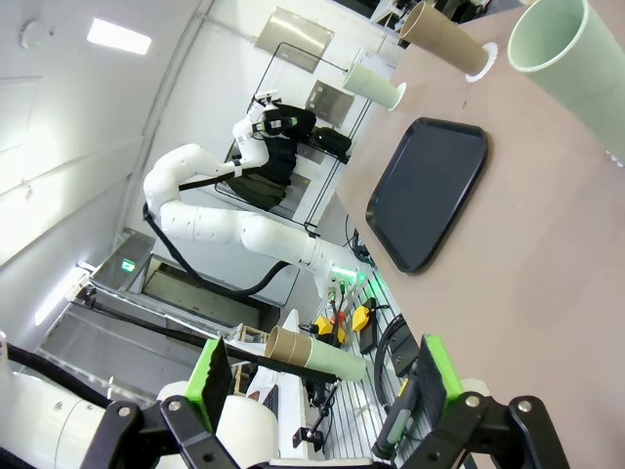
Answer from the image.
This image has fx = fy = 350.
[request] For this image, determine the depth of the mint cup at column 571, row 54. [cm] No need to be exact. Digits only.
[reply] 16
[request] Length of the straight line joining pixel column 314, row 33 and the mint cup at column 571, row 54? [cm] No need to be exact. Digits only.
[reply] 437
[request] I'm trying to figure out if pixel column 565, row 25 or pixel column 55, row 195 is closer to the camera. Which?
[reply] pixel column 565, row 25
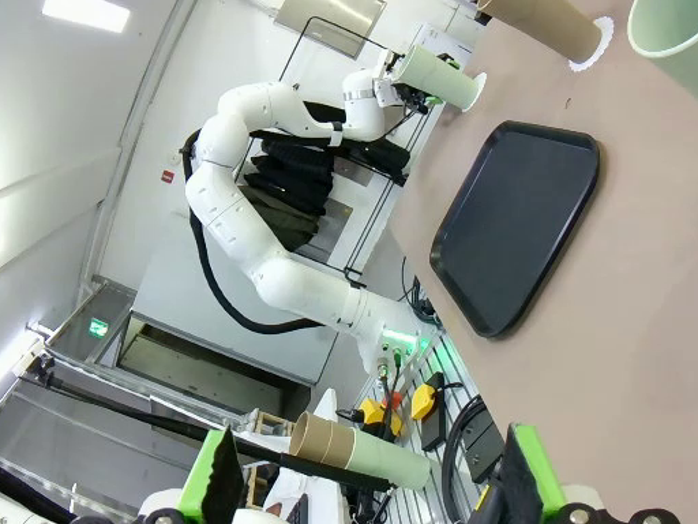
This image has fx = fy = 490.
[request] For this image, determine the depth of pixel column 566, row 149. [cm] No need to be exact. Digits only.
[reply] 55
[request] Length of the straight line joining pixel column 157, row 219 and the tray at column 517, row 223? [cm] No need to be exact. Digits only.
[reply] 441
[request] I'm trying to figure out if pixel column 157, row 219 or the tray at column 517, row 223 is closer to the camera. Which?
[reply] tray at column 517, row 223
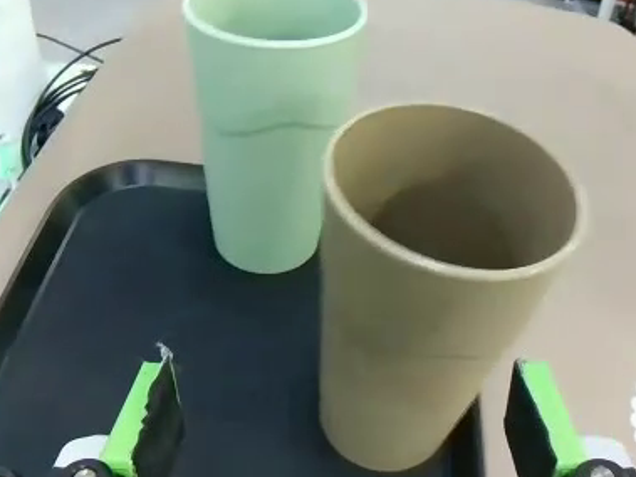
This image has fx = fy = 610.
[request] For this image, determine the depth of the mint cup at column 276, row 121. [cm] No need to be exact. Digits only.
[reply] 27
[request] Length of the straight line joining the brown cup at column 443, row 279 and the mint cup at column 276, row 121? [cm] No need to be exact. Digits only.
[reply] 14
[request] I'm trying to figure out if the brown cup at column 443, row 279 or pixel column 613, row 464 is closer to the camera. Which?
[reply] pixel column 613, row 464
